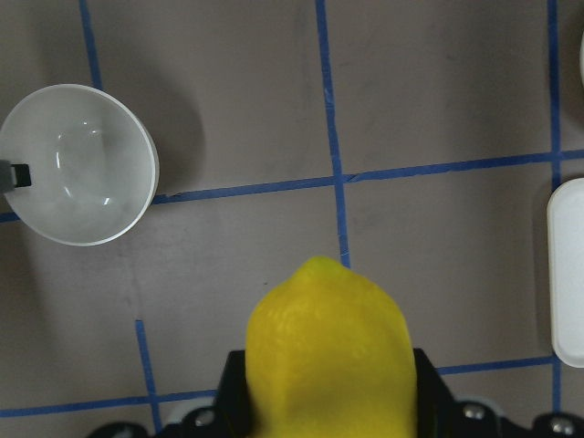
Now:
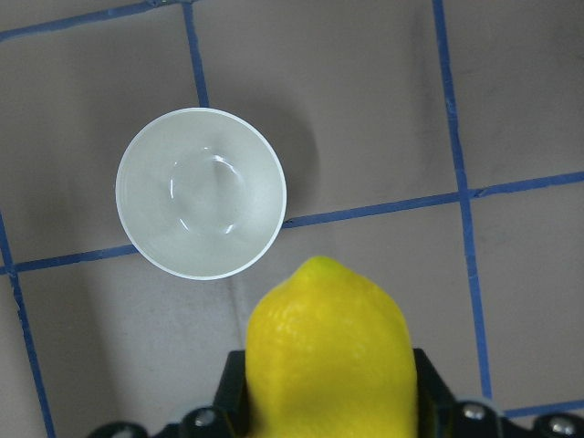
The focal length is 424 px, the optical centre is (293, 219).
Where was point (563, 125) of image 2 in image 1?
[431, 119]
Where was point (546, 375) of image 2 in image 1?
hidden
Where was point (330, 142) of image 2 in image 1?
[216, 123]
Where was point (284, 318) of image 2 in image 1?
moved
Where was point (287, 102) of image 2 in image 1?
[175, 82]
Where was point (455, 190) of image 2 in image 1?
[331, 174]
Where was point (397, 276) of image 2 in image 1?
[275, 251]
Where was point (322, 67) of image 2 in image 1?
[209, 51]
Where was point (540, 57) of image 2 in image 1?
[413, 53]
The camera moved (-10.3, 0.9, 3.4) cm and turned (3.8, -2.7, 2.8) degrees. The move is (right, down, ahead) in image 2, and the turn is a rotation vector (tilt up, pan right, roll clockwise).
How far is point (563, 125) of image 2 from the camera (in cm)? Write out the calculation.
In image 1: (431, 119)
Lens distortion: small
With the camera's turn undone = (431, 119) rotated by (-3.8, 2.7, -2.8) degrees = (447, 140)
Shift in x = 447 - 563 = -116 px
Pixels from centre = 447 - 293 = 154 px
Depth = (focal length * move right - pixels from centre * move ahead) / shift = (424 * (-10.3) - 154 * 3.4) / (-116) = (-4367.2 - 523.6) / (-116) = -4890.8 / (-116) = 42.2 cm
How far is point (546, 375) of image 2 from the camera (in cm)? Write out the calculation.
In image 1: hidden, so can't triangulate
Depth ≈ 44.7 cm
